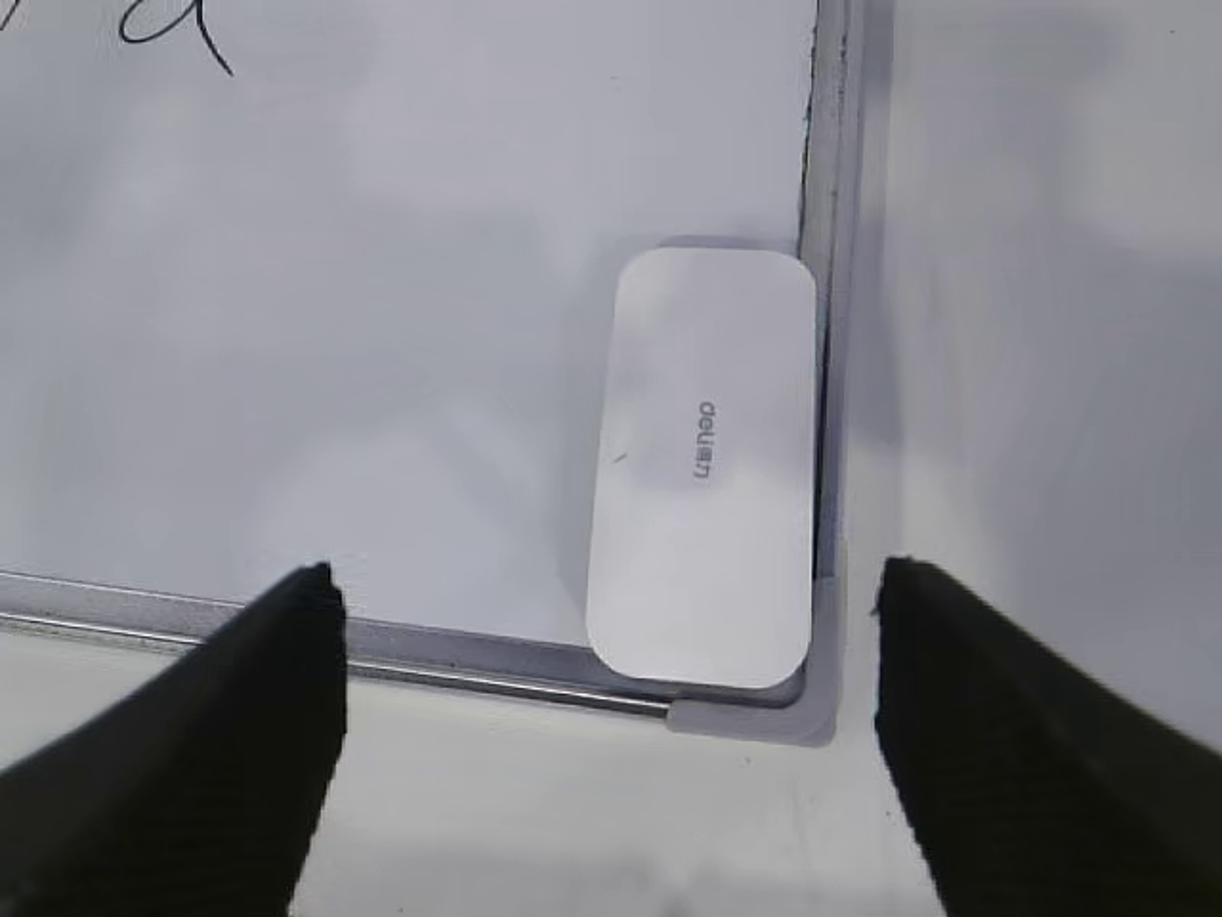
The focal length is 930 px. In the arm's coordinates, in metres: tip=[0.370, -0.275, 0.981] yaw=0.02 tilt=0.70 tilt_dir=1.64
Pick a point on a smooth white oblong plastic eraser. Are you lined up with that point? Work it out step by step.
Smooth white oblong plastic eraser: pixel (701, 545)
Where the gripper would land if it went straight down: (622, 651)
Offset right in the image ~ 0.023 m
Offset up in the image ~ 0.029 m
Image right, in the arm's axes = (cos(yaw), sin(yaw)) = (cos(0.02), sin(0.02)) = (1.000, 0.020)
Image up, in the arm's axes = (-sin(yaw), cos(yaw)) = (-0.020, 1.000)
Move = offset right * image right + offset up * image up = 0.023 * (1.000, 0.020) + 0.029 * (-0.020, 1.000) = (0.022, 0.029) m
Target = tip + move = (0.370, -0.275) + (0.022, 0.029) = (0.392, -0.246) m
Distance to move = sqrt(0.022**2 + 0.029**2) = 0.036 m
Lined up (within 0.02 m)? 0.036 >= 0.02, so no
